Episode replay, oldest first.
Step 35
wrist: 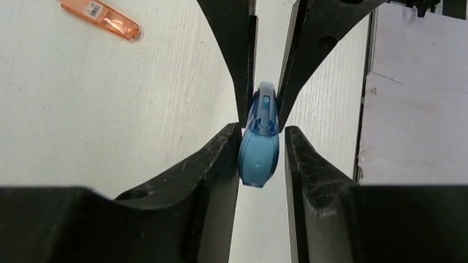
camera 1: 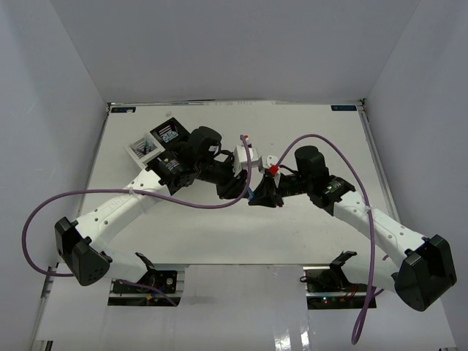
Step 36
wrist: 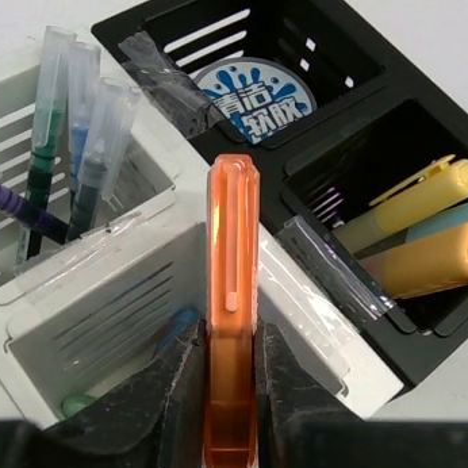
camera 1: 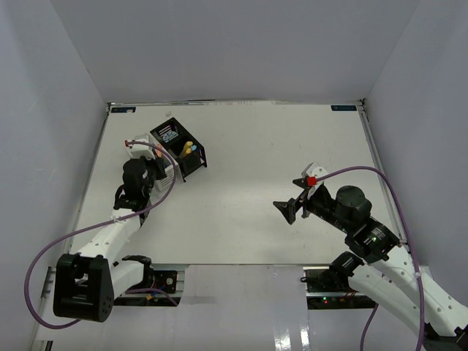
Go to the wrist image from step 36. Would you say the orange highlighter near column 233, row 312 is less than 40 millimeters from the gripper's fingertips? Yes
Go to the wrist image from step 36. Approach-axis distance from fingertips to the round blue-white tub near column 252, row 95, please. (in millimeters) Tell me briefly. Estimated 149 millimeters.
